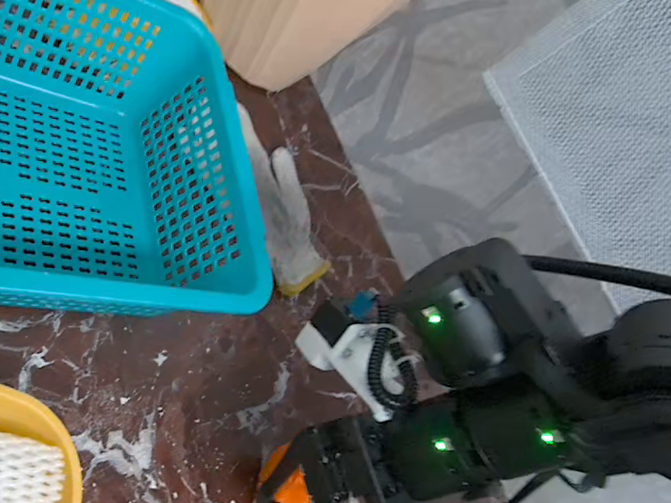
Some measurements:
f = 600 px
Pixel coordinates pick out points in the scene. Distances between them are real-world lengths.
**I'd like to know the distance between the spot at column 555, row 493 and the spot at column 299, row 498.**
Around 49.5 centimeters

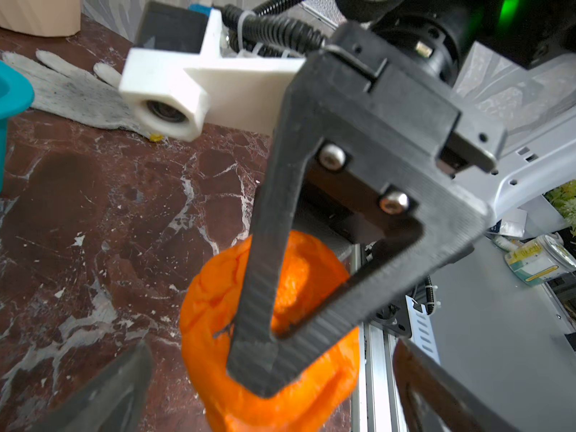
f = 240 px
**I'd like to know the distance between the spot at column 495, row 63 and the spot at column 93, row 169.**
Around 67.6 centimeters

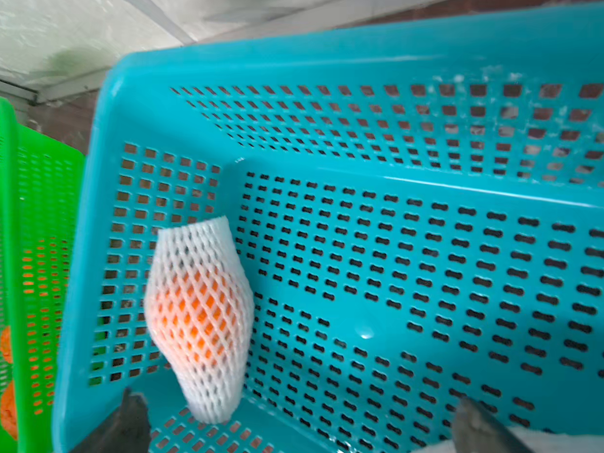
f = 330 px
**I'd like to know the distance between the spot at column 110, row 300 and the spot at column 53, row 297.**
Around 14.6 centimeters

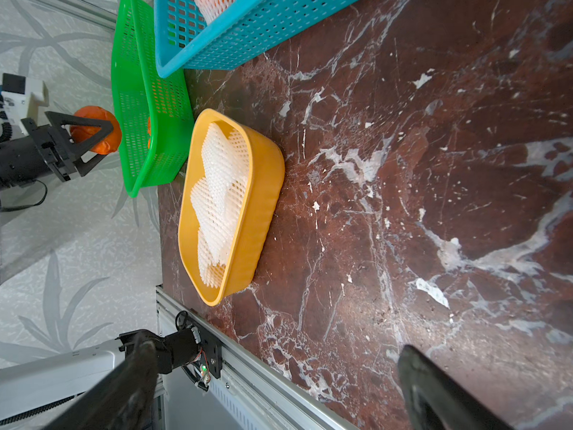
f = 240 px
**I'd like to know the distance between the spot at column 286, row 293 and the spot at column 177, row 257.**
Around 39.6 centimeters

